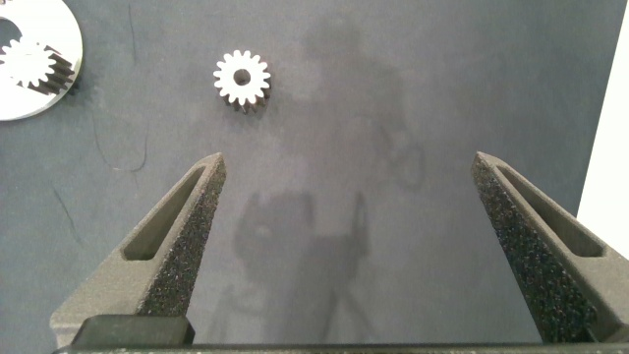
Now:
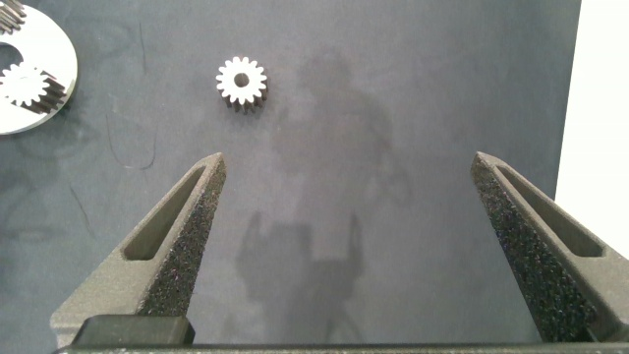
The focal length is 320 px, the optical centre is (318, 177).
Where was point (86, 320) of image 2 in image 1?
on the gripper
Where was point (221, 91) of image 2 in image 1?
[219, 90]
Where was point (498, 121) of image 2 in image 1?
[523, 129]
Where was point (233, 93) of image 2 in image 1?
[232, 92]
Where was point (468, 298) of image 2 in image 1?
[476, 318]
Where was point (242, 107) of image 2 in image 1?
[242, 107]
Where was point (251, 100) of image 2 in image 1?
[252, 101]
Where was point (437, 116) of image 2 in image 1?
[457, 121]
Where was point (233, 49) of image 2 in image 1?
[234, 38]
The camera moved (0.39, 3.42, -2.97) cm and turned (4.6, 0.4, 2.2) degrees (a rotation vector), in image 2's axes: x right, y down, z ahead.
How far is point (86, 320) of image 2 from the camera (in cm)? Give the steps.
In image 1: it moves with the camera, so can't triangulate
Depth by eye ≈ 6.3 cm
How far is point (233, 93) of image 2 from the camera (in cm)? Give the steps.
In image 1: (232, 92)
Lens distortion: small
Corrected for the turn = (232, 92) rotated by (-4.6, -0.4, -2.2) degrees = (228, 122)
Parallax in y = 122 - 93 = 29 px
Pixels from centre = 122 - 177 = -55 px
Depth = (focal length × move down - pixels from centre × move ahead) / parallax = (320 × 3.42 - (-55) × (-2.97)) / 29 = (1094.4 - 163.35) / 29 = 931.05 / 29 = 32.1 cm
